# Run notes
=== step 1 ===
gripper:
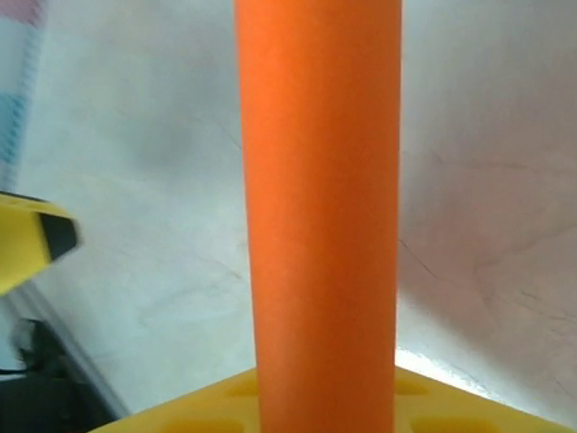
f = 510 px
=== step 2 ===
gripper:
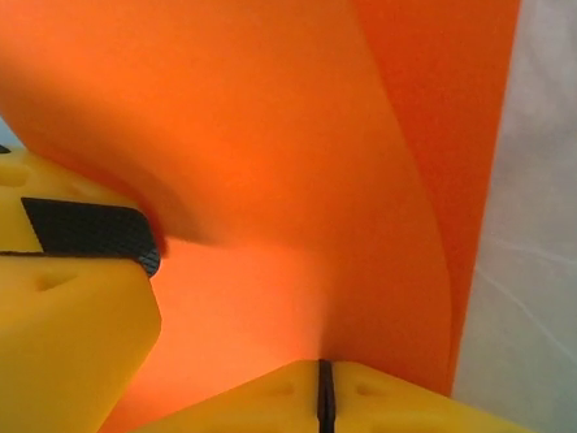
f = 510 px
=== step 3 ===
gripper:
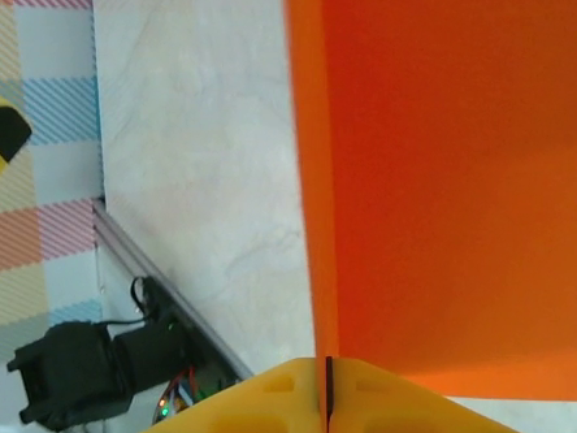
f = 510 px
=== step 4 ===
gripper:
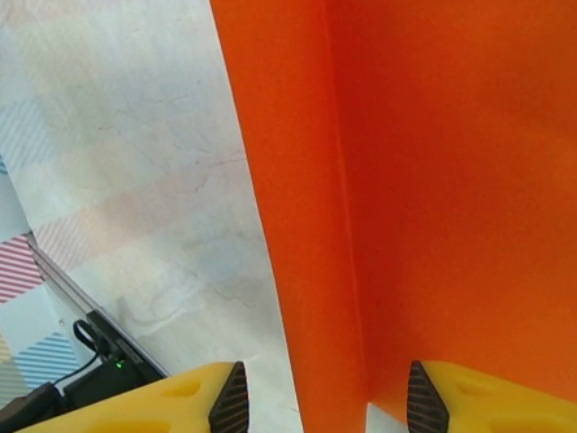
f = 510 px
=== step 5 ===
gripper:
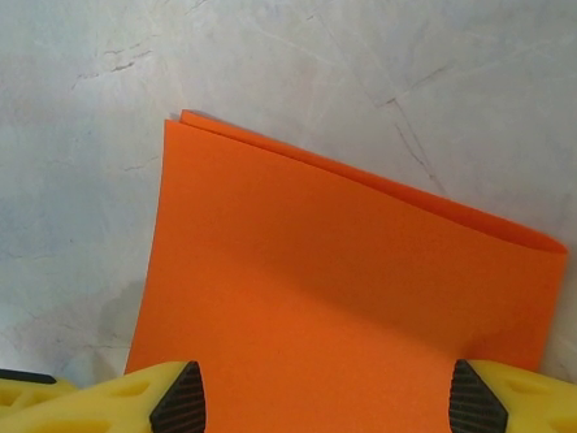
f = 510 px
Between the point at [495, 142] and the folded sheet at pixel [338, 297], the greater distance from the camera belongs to the folded sheet at pixel [338, 297].
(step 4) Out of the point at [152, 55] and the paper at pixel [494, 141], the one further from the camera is the point at [152, 55].
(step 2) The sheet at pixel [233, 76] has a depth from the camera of 3 inches.
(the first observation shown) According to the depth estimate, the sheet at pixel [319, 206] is 2 inches from the camera.
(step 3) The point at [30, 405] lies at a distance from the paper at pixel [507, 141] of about 17 inches.
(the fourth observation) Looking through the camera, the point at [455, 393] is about 3 inches away.
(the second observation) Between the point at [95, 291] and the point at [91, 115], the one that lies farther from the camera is the point at [91, 115].
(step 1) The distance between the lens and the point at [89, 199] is 18 inches.
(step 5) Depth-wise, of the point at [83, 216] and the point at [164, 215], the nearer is the point at [164, 215].
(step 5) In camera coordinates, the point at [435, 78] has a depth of 3 inches.
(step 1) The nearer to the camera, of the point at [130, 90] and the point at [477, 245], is the point at [477, 245].
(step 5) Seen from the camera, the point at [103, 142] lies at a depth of 6 inches.
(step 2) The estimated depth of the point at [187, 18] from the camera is 3 inches.
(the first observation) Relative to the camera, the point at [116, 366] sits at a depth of 17 inches.
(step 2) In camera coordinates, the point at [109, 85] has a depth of 4 inches.
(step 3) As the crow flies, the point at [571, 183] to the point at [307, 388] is 5 inches.
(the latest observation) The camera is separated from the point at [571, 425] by 3 inches.
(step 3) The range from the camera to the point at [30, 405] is 17 inches.
